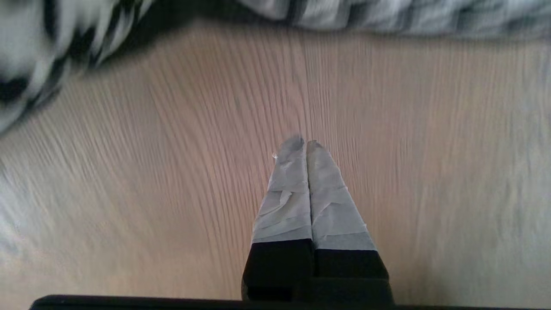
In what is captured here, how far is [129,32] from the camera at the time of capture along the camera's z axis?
0.223 meters

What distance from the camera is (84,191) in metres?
0.273

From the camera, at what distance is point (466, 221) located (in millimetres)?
462

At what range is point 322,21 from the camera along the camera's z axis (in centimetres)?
26.0

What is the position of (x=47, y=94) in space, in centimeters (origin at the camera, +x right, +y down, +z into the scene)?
(-18.8, -5.3, 22.9)

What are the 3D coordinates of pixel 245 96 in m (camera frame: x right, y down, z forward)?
(-0.030, -0.061, 0.273)

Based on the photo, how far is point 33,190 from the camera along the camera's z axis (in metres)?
0.259

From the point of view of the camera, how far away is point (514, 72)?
1.139 feet

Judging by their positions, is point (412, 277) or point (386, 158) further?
point (412, 277)

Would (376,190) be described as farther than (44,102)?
Yes

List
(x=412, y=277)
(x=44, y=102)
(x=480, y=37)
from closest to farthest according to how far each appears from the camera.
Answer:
(x=44, y=102)
(x=480, y=37)
(x=412, y=277)

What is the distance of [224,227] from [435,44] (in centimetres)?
31.6

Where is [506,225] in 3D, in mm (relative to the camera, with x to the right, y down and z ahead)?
(415, 119, 497)

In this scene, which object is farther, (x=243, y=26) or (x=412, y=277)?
(x=412, y=277)

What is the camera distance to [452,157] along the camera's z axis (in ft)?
1.267

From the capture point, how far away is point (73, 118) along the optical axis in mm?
241

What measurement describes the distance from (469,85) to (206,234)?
0.367 metres

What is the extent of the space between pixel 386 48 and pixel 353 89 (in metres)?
0.052

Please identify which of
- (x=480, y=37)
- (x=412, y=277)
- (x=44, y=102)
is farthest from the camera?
(x=412, y=277)

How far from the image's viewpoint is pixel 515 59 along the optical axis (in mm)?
338

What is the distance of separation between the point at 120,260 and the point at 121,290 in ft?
0.160

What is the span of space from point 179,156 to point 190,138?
2.2cm

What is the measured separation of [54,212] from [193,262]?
158 mm
